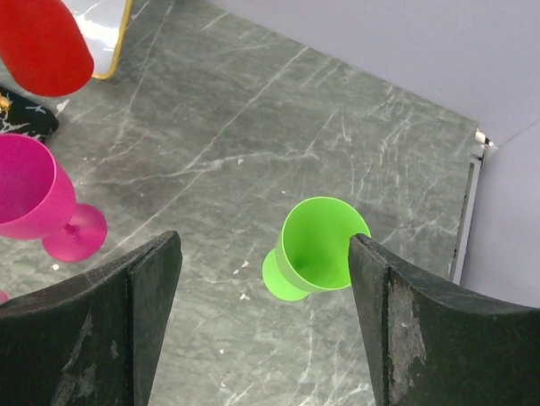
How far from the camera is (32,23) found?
304mm

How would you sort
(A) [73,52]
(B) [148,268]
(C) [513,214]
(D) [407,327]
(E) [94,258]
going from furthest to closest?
(C) [513,214] > (E) [94,258] > (A) [73,52] > (B) [148,268] > (D) [407,327]

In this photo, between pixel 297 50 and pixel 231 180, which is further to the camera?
pixel 297 50

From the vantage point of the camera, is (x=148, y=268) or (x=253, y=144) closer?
(x=148, y=268)

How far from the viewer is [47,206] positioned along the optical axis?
29.0 centimetres

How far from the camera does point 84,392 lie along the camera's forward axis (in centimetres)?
7.6

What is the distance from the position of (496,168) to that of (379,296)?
0.579 meters

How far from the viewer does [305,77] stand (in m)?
0.571

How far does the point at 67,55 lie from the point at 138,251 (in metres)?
0.318

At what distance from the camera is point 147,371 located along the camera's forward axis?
0.111m

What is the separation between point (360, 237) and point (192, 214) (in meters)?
0.359

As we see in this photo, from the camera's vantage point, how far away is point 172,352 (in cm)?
40.9

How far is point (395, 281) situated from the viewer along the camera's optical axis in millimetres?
95

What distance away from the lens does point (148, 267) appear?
0.360 ft

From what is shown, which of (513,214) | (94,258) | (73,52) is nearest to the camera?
(73,52)

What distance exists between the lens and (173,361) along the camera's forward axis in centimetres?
40.6

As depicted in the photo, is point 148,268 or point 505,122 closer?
point 148,268

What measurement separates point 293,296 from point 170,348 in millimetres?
158

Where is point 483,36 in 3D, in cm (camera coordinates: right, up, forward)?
(28.9, 22.5, 45.9)

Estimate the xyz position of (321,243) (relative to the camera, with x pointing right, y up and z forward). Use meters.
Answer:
(0.056, -0.044, 0.383)

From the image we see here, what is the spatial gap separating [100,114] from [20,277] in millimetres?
234

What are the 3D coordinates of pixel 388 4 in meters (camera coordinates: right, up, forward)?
(0.165, 0.277, 0.477)

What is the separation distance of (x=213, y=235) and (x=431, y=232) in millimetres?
315
